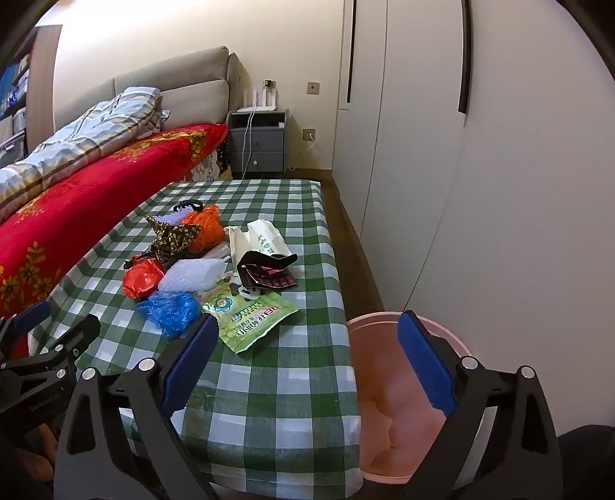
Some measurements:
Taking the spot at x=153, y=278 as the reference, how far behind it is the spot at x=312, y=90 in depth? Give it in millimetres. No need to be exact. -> ~1036 mm
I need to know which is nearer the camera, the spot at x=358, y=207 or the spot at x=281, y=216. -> The spot at x=281, y=216
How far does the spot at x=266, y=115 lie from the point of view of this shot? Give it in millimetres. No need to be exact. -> ~1194 mm
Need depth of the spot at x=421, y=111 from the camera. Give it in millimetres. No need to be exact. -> ~397 mm
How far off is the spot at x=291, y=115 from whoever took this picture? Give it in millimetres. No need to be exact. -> ~1412 mm
